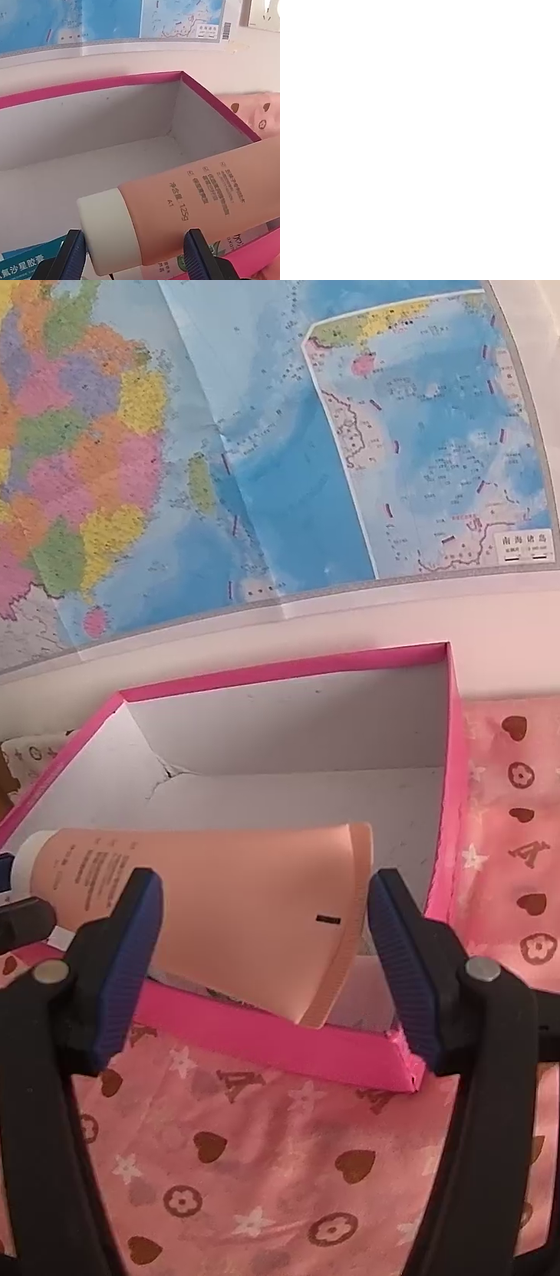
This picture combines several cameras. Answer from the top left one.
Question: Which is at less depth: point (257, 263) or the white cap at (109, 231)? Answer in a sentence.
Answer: In this photo, of point (257, 263) and the white cap at (109, 231), the one closer to the camera is the white cap at (109, 231).

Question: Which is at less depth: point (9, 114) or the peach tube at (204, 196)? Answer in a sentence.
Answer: In this photo, of point (9, 114) and the peach tube at (204, 196), the one closer to the camera is the peach tube at (204, 196).

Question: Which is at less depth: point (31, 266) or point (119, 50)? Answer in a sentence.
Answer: In this photo, of point (31, 266) and point (119, 50), the one closer to the camera is point (31, 266).

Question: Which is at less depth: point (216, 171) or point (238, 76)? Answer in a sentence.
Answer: In this photo, of point (216, 171) and point (238, 76), the one closer to the camera is point (216, 171).

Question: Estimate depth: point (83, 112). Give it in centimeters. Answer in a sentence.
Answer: Point (83, 112) appears at a camera distance of 32.3 cm.

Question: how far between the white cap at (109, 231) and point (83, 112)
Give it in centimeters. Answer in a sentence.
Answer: The segment joining the white cap at (109, 231) and point (83, 112) has a length of 22.9 cm.

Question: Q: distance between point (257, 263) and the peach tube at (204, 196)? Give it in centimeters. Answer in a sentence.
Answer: Measured in 3D, the distance from point (257, 263) to the peach tube at (204, 196) is 12.9 cm.

